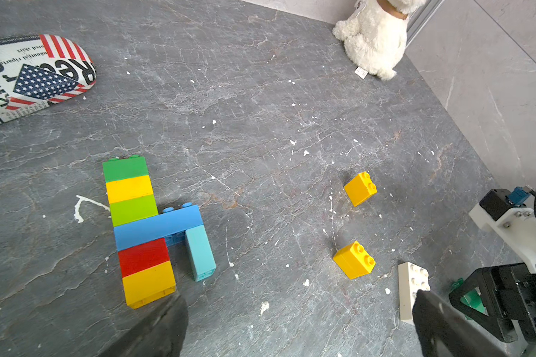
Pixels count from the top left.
lateral correction for the light blue leg located at (200, 254) ... Left.
tool tip to the lego build located at (157, 229) along axis ... 94 mm.
the lego build located at (157, 229) left-right offset from the gripper axis ... 119 mm left.
forward reach from the fingertips to the light blue leg located at (200, 254) ... 89 mm.
